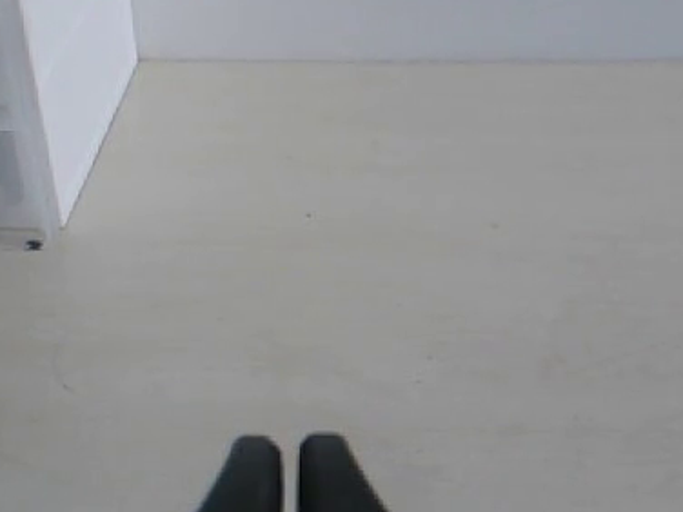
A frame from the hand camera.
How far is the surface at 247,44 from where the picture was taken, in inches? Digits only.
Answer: 26.3
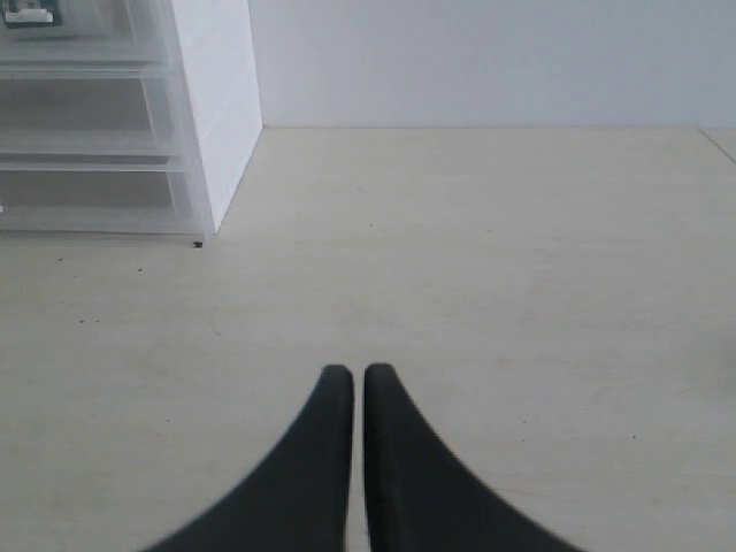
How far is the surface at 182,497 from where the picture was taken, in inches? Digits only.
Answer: 11.5
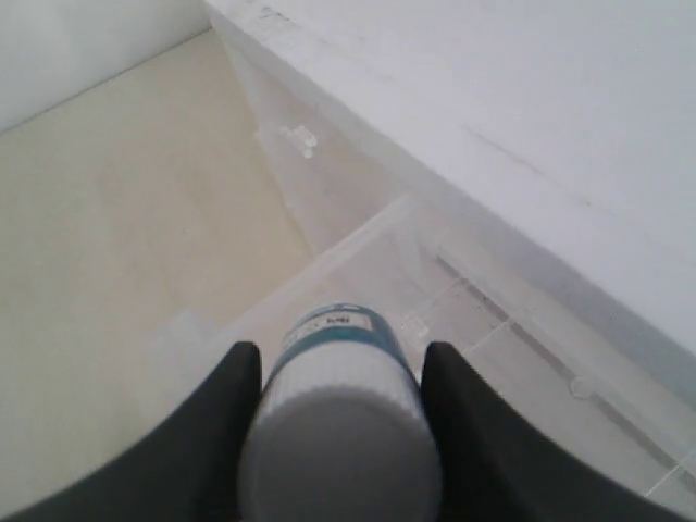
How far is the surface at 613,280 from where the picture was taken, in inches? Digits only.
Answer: 4.8
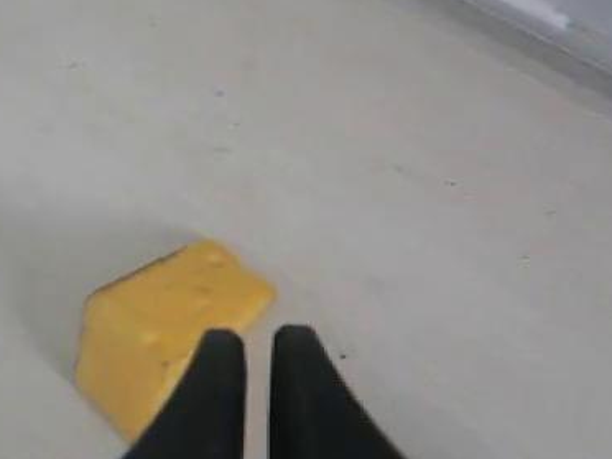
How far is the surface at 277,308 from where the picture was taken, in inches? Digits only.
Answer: 11.6
